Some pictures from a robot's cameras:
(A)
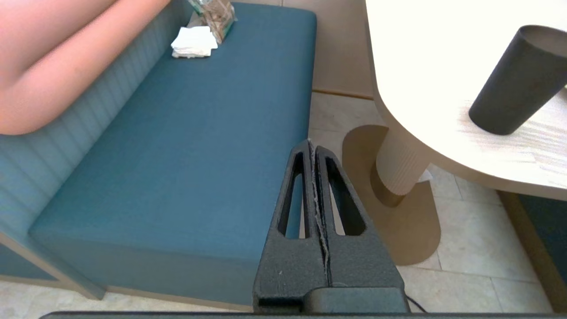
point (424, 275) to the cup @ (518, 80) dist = 88.4 cm.
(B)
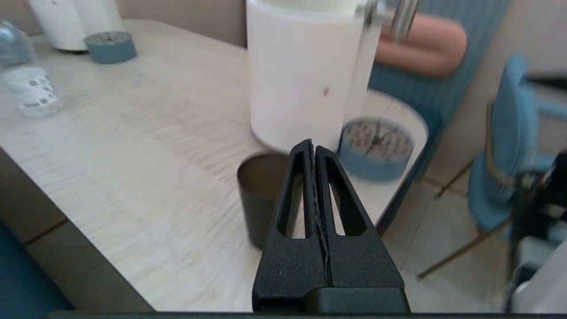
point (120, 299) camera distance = 107.9 cm.
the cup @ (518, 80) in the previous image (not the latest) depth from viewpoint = 32.4 cm.
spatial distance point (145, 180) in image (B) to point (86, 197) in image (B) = 8.8 cm.
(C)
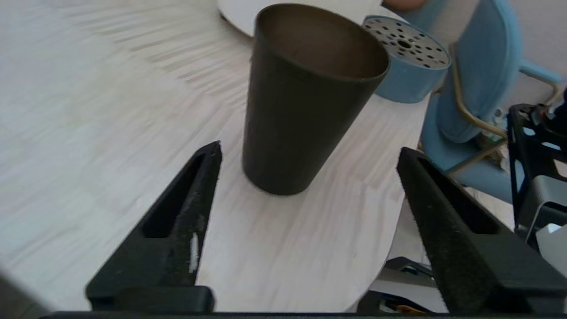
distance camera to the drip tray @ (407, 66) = 32.6 cm.
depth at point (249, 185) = 23.4 cm.
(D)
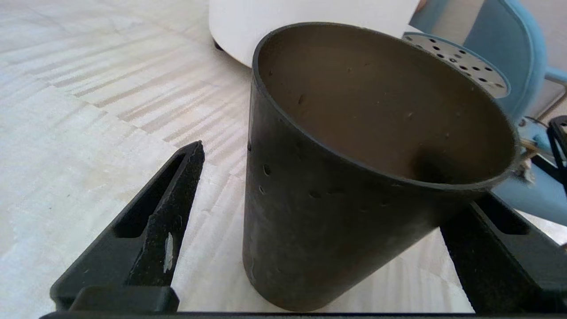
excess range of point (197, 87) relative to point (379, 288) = 11.4 cm.
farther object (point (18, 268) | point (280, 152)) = Point (18, 268).
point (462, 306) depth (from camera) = 17.4 cm.
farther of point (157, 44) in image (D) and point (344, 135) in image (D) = Point (157, 44) in image (D).
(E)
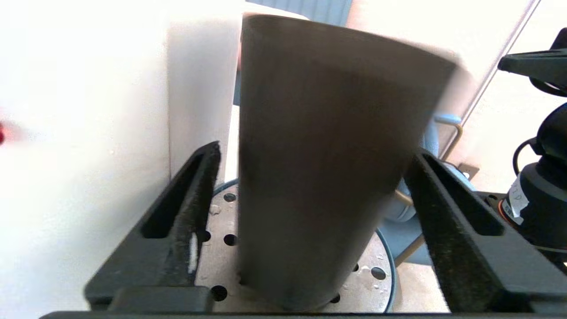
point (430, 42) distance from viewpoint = 98.6 cm.
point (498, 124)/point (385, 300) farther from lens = Point (498, 124).
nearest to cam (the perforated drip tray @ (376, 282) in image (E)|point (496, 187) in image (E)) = The perforated drip tray @ (376, 282) in image (E).
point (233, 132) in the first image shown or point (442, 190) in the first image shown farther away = Point (442, 190) in the first image shown.
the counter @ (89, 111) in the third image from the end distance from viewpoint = 24.6 cm.
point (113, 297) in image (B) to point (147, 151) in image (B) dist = 85.2 cm.
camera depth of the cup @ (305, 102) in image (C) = 15.5 cm.
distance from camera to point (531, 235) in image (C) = 38.7 cm.
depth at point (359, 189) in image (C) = 26.1 cm.
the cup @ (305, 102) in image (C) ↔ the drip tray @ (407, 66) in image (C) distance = 22.7 cm.
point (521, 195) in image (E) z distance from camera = 34.6 cm.
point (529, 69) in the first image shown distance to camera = 31.2 cm.
